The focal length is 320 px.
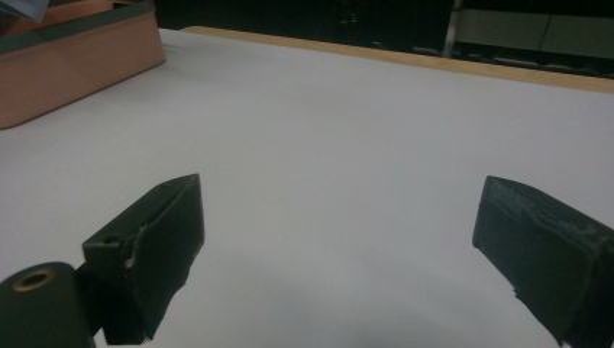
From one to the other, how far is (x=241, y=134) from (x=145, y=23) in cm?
26.4

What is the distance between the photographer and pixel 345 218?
0.223 metres

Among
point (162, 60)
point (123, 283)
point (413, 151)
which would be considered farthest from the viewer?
point (162, 60)

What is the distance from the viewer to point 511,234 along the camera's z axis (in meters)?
0.074

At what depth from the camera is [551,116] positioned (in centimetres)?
30.3

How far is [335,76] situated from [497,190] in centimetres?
35.9

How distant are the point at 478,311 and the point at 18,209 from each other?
1.109 ft

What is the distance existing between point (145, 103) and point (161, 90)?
1.43 inches

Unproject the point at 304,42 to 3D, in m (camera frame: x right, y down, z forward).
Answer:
(-0.003, -0.242, 0.582)

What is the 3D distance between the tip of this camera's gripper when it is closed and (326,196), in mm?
129

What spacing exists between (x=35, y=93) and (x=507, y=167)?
0.494m

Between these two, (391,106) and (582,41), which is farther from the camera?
(582,41)

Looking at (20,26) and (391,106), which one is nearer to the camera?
(391,106)

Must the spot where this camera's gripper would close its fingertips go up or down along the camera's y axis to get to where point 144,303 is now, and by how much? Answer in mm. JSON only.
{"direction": "down", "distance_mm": 21}

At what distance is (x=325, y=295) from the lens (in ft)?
0.590

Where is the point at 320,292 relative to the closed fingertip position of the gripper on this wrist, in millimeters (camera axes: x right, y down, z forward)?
(-1, 62, 69)

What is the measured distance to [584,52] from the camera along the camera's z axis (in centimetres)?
135.9

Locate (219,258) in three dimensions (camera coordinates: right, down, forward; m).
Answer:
(-0.057, 0.055, 0.204)

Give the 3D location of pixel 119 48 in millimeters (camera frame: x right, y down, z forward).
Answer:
(-251, -168, 420)

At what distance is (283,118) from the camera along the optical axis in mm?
334

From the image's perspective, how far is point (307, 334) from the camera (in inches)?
6.46

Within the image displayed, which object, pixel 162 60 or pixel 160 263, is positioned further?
pixel 162 60

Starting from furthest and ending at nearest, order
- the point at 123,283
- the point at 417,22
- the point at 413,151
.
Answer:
the point at 417,22, the point at 413,151, the point at 123,283

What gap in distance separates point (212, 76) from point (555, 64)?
180.9 centimetres

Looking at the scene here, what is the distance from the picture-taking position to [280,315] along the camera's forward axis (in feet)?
0.566

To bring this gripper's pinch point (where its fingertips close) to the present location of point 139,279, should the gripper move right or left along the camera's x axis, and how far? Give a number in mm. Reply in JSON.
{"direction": "left", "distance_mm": 43}

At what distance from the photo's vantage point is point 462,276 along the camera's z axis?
183 millimetres
